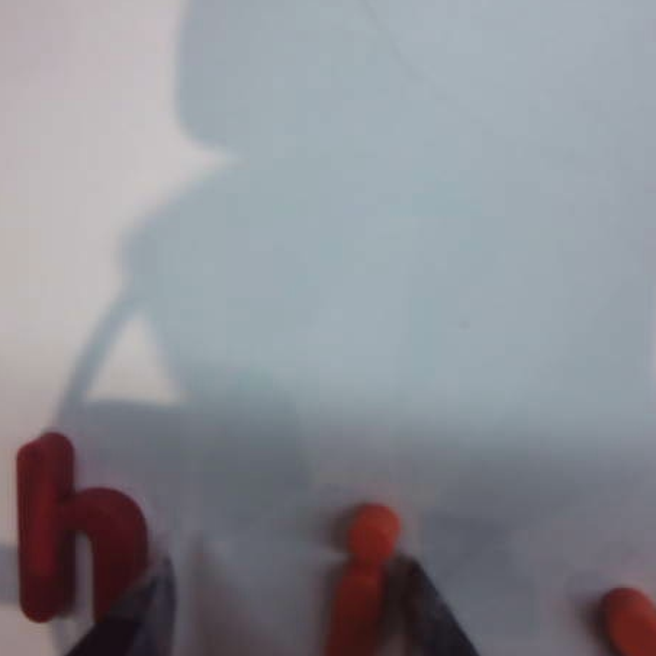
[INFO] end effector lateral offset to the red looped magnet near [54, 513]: 3.6 centimeters to the left
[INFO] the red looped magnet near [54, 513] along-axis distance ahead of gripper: 0.8 centimeters
